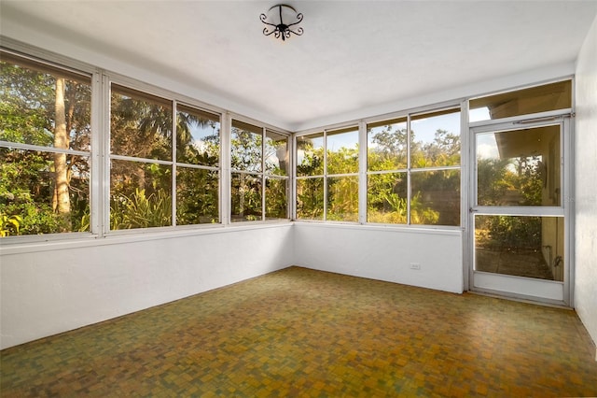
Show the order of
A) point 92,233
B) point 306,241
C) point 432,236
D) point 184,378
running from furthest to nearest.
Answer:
point 306,241 > point 432,236 > point 92,233 > point 184,378

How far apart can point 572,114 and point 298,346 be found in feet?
14.2

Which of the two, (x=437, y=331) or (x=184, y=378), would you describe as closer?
(x=184, y=378)

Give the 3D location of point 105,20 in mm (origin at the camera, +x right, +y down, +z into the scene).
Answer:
(-1819, -1687, 2648)

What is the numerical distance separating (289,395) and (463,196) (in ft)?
12.4

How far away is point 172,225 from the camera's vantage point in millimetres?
4039

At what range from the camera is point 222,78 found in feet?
12.8

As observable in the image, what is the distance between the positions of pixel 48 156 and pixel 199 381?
278cm

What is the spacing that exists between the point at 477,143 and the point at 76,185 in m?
5.35

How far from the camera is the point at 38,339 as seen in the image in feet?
9.06

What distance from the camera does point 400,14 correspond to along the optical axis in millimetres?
2566

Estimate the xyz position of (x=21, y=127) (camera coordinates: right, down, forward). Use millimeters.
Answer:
(-2771, -715, 2811)

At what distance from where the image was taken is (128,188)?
11.7 feet

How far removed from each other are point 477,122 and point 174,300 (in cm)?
508

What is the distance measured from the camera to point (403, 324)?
3.12 meters

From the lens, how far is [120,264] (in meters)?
3.33

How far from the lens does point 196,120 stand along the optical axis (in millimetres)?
4414

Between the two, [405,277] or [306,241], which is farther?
[306,241]

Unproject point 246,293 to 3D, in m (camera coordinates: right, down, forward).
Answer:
(-0.77, 1.41, 4.18)

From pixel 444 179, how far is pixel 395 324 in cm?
254

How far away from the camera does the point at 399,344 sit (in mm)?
2676

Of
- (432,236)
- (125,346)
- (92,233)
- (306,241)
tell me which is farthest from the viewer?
(306,241)

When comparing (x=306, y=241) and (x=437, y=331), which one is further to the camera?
(x=306, y=241)
